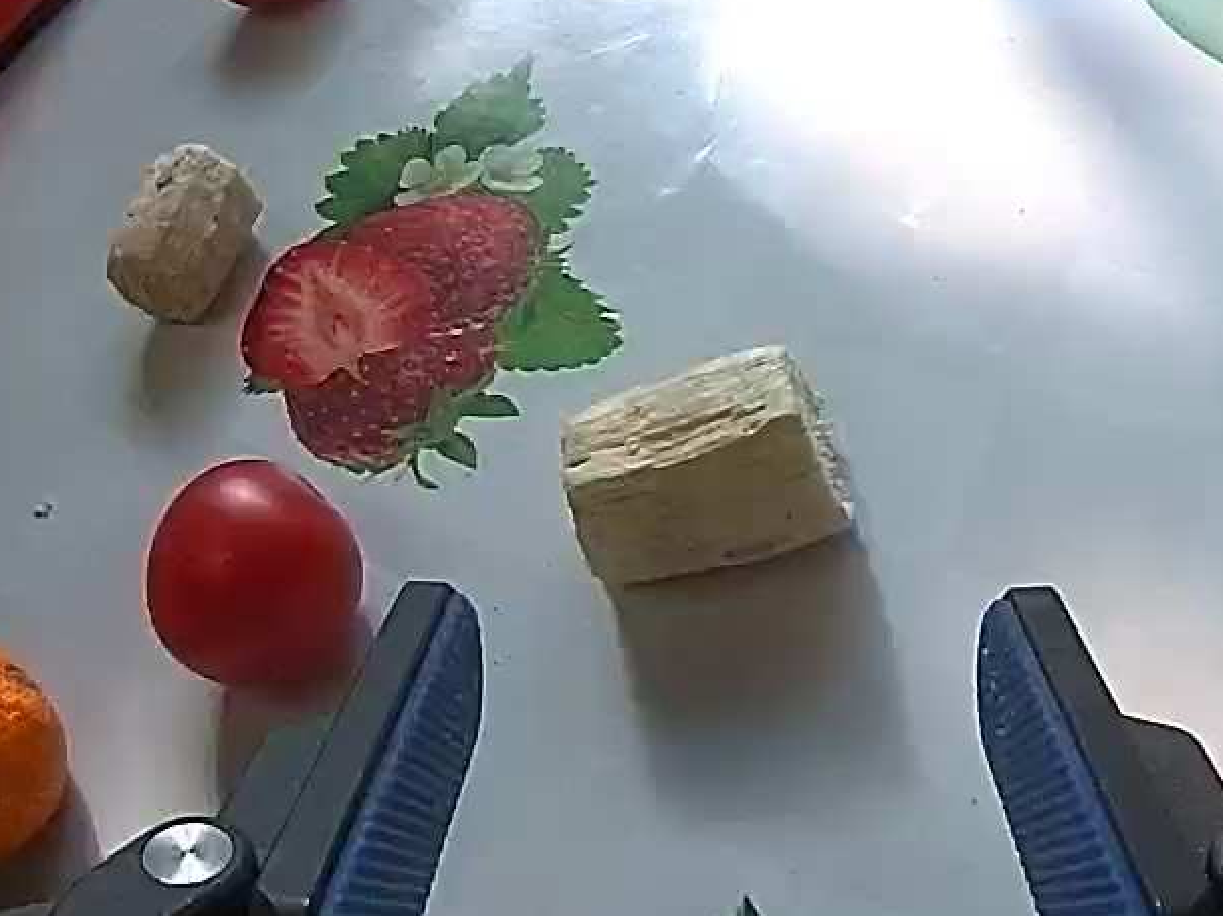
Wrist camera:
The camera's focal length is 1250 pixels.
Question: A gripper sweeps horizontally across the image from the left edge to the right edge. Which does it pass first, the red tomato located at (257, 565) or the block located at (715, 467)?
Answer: the red tomato

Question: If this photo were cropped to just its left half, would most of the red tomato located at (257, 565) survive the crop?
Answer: yes

